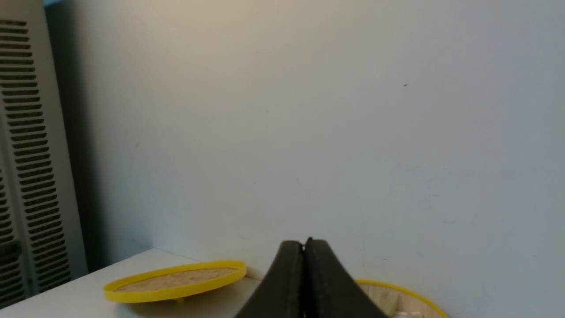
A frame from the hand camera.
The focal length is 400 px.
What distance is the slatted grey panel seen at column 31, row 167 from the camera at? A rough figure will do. 100 cm
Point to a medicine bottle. not found
